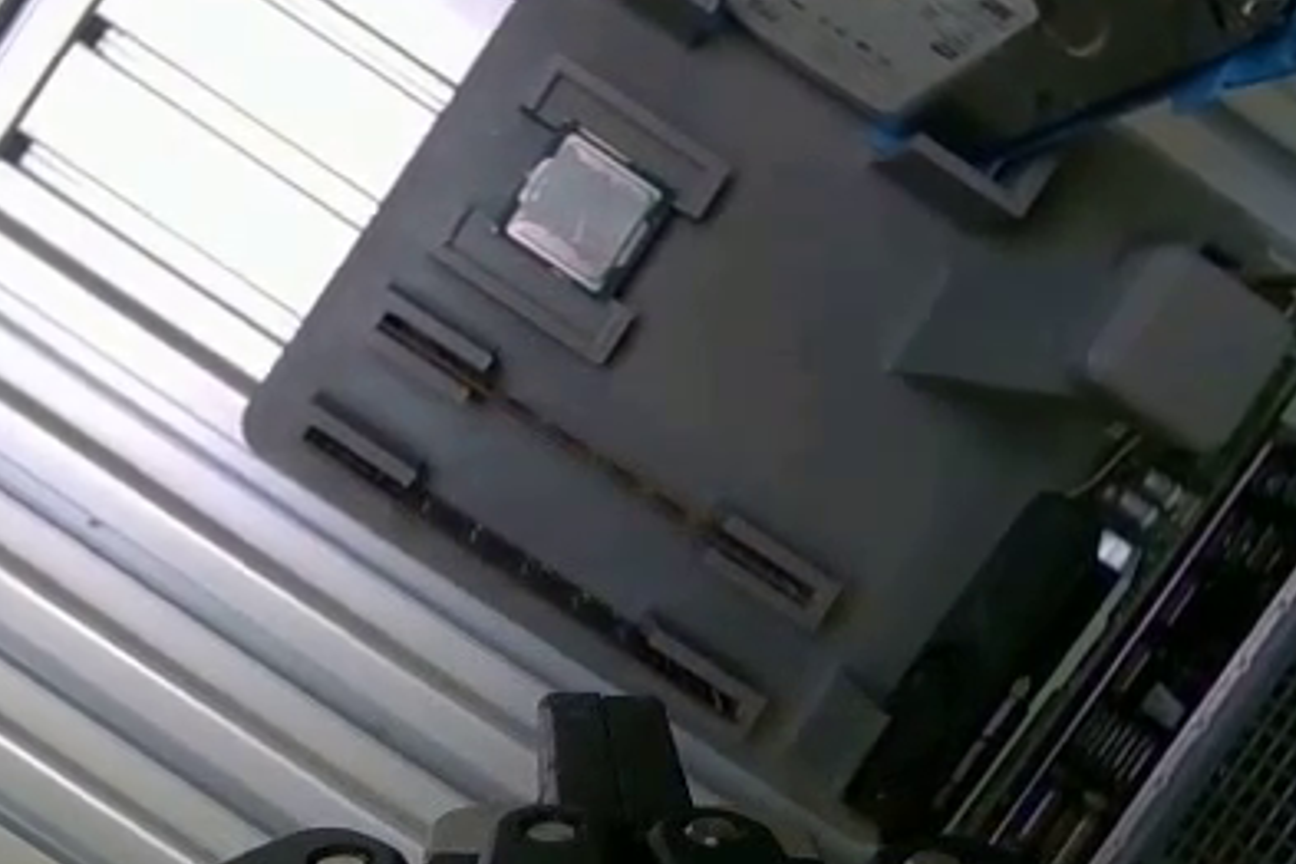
Side to side, the width of the square processor chip seen at (585,219) is about 36 millimetres.
Looking through the camera, the square processor chip seen at (585,219) is about 346 millimetres away.
